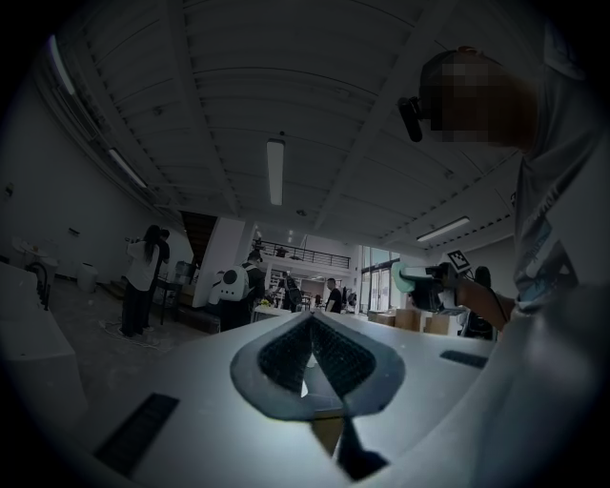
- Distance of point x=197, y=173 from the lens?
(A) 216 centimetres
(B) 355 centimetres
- A
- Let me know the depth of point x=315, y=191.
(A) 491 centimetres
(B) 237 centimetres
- B
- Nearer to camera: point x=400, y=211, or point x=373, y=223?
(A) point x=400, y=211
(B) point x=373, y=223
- A
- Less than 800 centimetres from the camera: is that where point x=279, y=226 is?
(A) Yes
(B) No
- A
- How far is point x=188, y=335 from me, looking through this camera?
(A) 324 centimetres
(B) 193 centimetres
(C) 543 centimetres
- B
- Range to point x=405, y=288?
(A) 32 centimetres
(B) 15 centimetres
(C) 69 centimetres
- A
